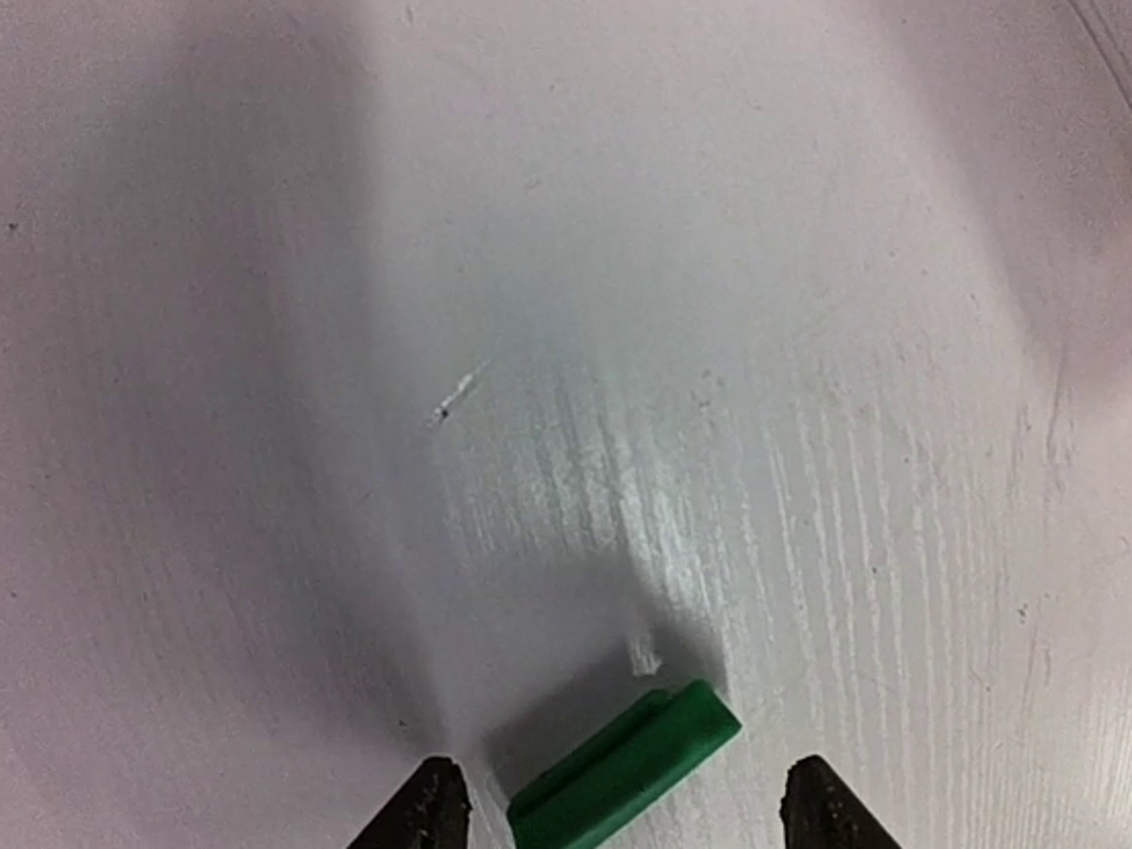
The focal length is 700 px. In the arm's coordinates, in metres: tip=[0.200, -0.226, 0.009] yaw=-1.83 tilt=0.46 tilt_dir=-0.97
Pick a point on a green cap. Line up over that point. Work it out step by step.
Green cap: at (620, 780)
Going straight down, the gripper lands at: (611, 744)
Error right in the picture ≈ 0.002 m
Error up in the picture ≈ -0.007 m
Picture right, in the arm's axes = (cos(yaw), sin(yaw)) = (cos(-1.83), sin(-1.83)) = (-0.256, -0.967)
Picture up, in the arm's axes = (-sin(yaw), cos(yaw)) = (0.967, -0.256)
Move = error right × picture right + error up × picture up = 0.002 × (-0.256, -0.967) + (-0.007) × (0.967, -0.256) = (-0.007, 0.000) m
Target = tip + move = (0.200, -0.226) + (-0.007, 0.000) = (0.193, -0.226) m
Length of the move = √((-0.007)² + 0.000²) = 0.007 m
Lined up before the move (within 0.02 m)? 0.007 < 0.02, so yes
